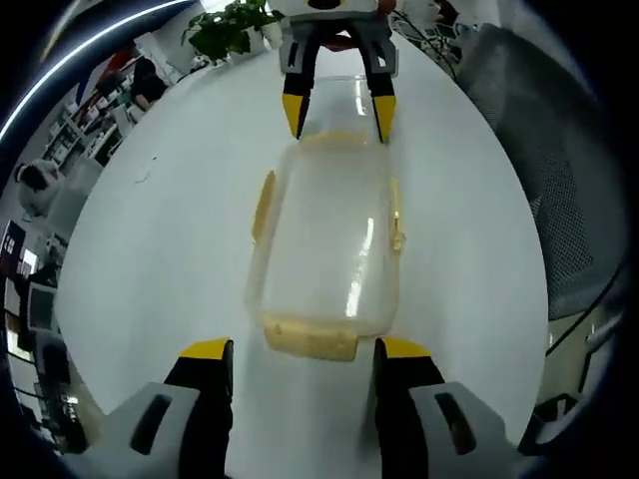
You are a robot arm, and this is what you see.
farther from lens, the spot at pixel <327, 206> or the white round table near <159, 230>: white round table near <159, 230>
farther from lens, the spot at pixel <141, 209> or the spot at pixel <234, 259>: spot at pixel <141, 209>
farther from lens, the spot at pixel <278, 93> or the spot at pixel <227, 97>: spot at pixel <227, 97>
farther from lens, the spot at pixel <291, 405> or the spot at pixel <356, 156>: spot at pixel <356, 156>
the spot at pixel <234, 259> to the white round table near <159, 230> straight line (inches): 5.9
